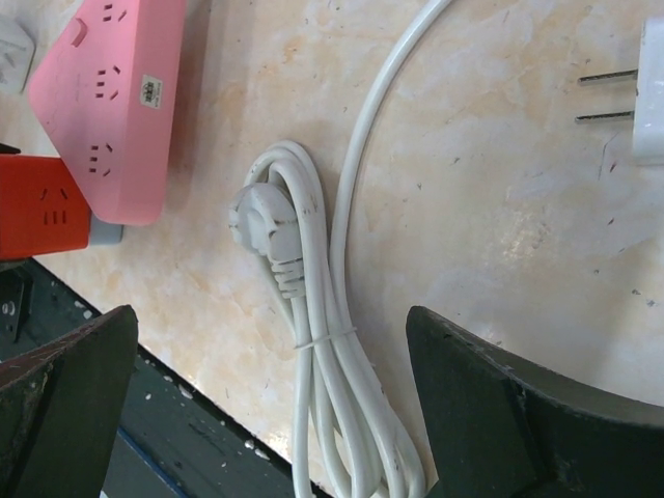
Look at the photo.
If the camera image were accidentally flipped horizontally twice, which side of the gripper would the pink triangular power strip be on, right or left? left
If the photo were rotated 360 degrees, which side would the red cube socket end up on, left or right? left
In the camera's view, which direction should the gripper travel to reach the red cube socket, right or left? left
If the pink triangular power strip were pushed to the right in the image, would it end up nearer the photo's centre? yes
